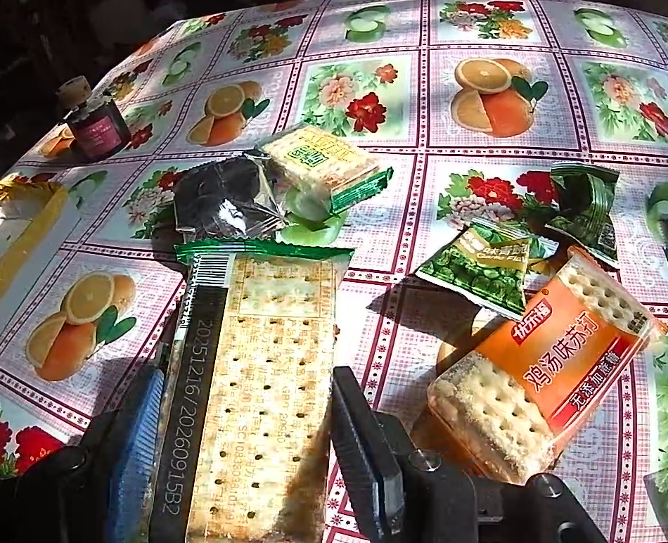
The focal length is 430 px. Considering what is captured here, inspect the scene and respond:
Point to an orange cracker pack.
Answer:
[551, 369]

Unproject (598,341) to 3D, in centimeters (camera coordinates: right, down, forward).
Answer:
(11.8, 3.0, 16.3)

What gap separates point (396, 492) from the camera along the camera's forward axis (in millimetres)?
76

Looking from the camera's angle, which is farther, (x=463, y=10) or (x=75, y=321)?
(x=463, y=10)

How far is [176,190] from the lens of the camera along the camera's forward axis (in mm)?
277

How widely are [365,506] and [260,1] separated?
2.650 meters

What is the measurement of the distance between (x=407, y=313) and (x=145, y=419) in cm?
14.8

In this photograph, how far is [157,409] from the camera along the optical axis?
0.102 m

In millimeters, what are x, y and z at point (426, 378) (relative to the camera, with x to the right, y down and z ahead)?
(43, 48, 190)

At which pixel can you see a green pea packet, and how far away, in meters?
(481,262), 0.199 meters

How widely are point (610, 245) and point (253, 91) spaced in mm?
343

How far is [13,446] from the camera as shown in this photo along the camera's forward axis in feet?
0.598

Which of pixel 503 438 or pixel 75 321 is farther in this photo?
pixel 75 321

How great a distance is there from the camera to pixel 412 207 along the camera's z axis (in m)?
0.268

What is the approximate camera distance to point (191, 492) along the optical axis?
3.58 inches

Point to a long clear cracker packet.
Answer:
[263,383]

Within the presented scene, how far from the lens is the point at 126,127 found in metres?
0.414

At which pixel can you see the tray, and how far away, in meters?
(17,206), 0.339 meters

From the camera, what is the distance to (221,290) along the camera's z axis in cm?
12.8

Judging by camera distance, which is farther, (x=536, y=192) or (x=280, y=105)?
(x=280, y=105)

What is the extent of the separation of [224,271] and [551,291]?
147 mm
